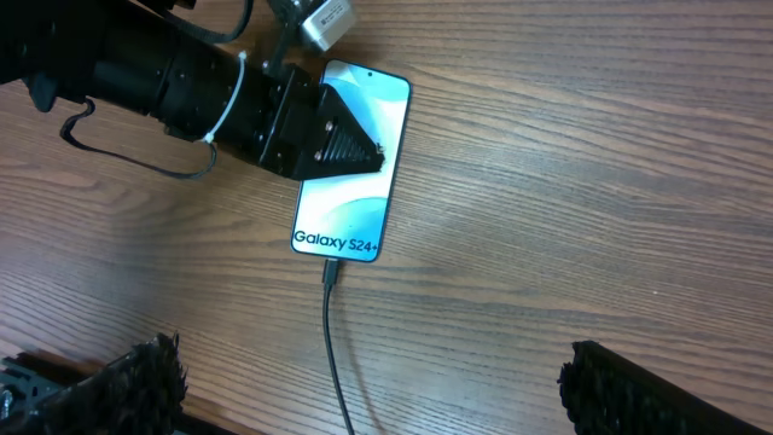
Depth-wise, along the approach, the phone at (342, 209) lies in front of the fingers by 233 mm.
In the left-right direction, the phone at (342, 209) is displaced from the claw by 36 mm to the left.
